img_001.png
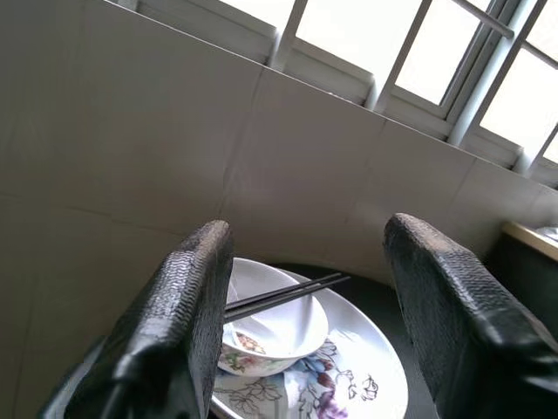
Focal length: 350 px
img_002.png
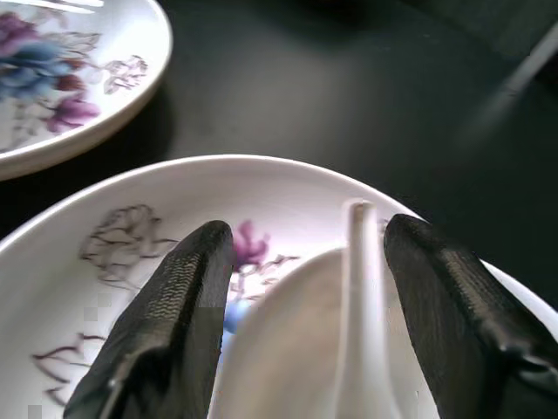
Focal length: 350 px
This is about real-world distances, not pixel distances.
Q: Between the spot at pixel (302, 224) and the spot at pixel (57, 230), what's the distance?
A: 0.100 metres
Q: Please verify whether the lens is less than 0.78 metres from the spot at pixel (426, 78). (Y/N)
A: Y
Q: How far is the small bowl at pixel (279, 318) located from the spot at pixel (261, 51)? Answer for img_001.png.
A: 0.348 metres
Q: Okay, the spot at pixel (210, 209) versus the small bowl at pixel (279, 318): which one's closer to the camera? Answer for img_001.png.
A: the small bowl at pixel (279, 318)
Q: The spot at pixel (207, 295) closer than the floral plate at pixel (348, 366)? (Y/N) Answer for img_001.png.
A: Y
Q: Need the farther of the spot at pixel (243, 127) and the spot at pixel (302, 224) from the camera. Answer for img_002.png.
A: the spot at pixel (243, 127)
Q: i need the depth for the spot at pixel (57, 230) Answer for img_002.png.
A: 0.129 metres
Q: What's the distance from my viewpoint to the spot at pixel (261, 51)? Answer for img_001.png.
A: 0.477 metres
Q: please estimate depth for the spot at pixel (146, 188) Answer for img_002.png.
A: 0.148 metres
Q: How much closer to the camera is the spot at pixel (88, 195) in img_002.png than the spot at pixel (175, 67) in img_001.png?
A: 0.246 metres
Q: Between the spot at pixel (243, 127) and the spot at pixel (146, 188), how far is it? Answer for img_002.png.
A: 0.099 metres
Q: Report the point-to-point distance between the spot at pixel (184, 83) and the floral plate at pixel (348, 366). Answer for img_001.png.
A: 0.345 metres
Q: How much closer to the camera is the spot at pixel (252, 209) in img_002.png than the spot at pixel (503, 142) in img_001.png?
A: 0.530 metres
